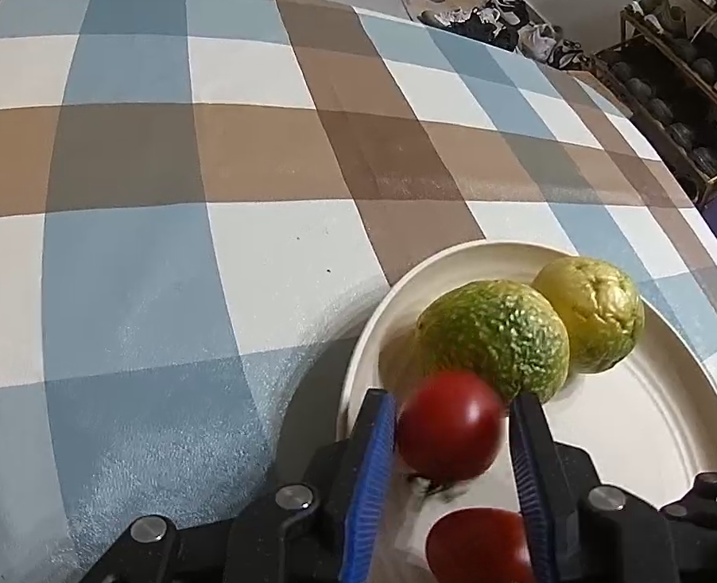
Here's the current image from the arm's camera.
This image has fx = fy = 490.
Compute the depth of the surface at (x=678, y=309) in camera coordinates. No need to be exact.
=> The surface at (x=678, y=309) has a depth from the camera of 11 in.
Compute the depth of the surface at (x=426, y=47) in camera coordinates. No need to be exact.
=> The surface at (x=426, y=47) has a depth from the camera of 13 in.
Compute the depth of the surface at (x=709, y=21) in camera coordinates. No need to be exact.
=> The surface at (x=709, y=21) has a depth from the camera of 43 in.
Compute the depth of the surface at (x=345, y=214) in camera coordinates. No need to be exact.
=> The surface at (x=345, y=214) has a depth from the camera of 8 in.
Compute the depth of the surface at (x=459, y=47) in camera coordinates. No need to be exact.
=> The surface at (x=459, y=47) has a depth from the camera of 14 in.
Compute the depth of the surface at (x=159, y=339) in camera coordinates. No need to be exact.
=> The surface at (x=159, y=339) has a depth from the camera of 6 in.
